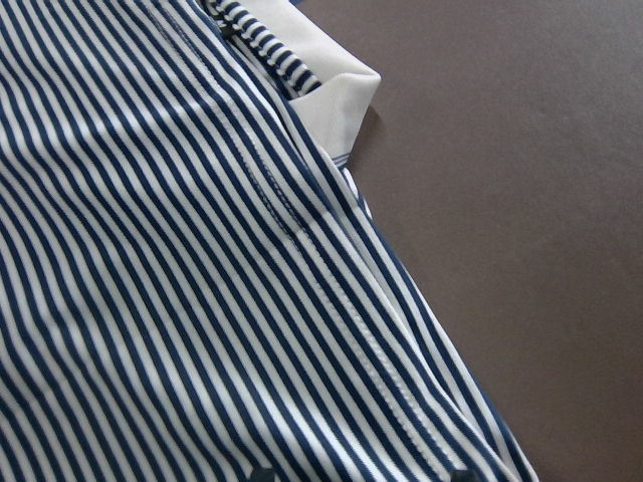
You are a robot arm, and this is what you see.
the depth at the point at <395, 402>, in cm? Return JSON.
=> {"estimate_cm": 16.1}
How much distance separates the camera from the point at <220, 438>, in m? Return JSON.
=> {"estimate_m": 0.160}
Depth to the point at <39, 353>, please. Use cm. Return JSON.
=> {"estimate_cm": 17.3}
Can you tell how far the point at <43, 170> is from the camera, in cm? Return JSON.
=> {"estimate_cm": 19.3}
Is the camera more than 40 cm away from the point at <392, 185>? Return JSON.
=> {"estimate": false}
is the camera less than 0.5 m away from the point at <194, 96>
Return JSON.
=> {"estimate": true}
